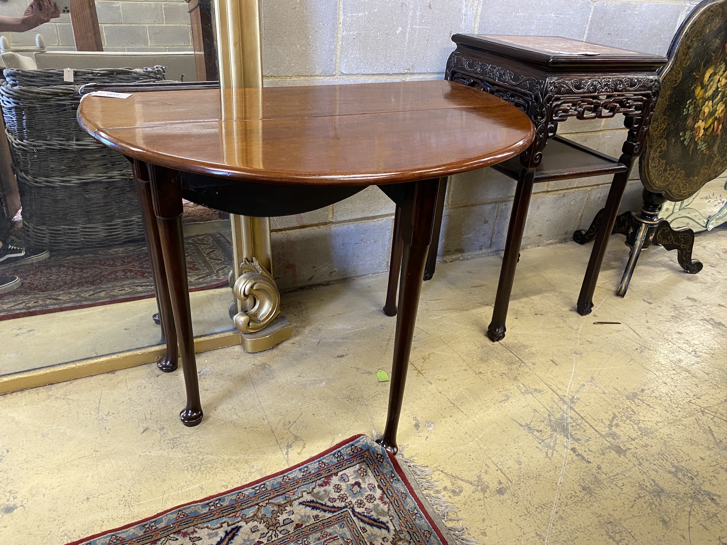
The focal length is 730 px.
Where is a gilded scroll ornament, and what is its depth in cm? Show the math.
Pixel: (255, 297)
Edge pixels: (254, 257), (256, 330)
Size in the image = √((256 − 254)² + (330 − 257)²) = 73 px
Actual size ≈ 22.2 cm
Distance = focal length × actual size ÷ size in the image = 730 × 22.2 ÷ 73 = 222.0 cm
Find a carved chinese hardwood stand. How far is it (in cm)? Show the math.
Pixel: (549, 104)
Edge pixels: (503, 337), (566, 38)
Size in the image = √((566 − 503)² + (337 − 38)²) = 306 px
Actual size ≈ 88.1 cm
Distance = focal length × actual size ÷ size in the image = 730 × 88.1 ÷ 306 = 210.2 cm
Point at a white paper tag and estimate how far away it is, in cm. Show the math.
Pixel: (109, 94)
Edge pixels: (89, 93), (131, 95)
Size in the image = √((131 − 89)² + (95 − 93)²) = 42 px
Actual size ≈ 10.2 cm
Distance = focal length × actual size ÷ size in the image = 730 × 10.2 ÷ 42 = 177.3 cm
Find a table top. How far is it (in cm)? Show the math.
Pixel: (314, 131)
Edge pixels: (81, 124), (532, 134)
Size in the image = √((532 − 81)² + (134 − 124)²) = 451 px
Actual size ≈ 98.9 cm
Distance = focal length × actual size ÷ size in the image = 730 × 98.9 ÷ 451 = 160.1 cm
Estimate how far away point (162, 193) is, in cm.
160.0
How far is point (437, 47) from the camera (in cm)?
239.2
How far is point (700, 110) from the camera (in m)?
2.507
